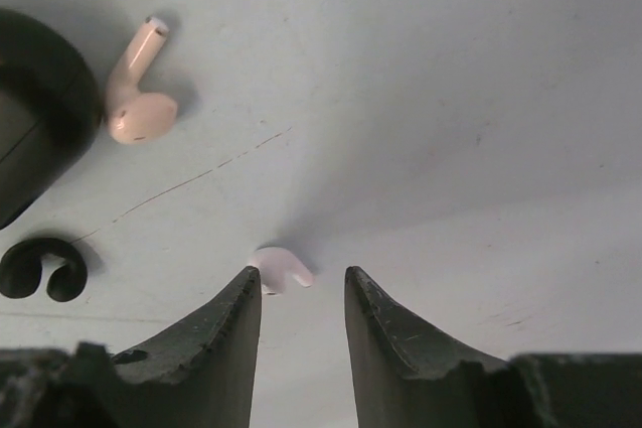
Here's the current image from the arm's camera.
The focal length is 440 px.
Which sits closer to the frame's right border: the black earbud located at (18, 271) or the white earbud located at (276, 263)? the white earbud
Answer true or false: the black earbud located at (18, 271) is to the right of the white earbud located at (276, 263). false
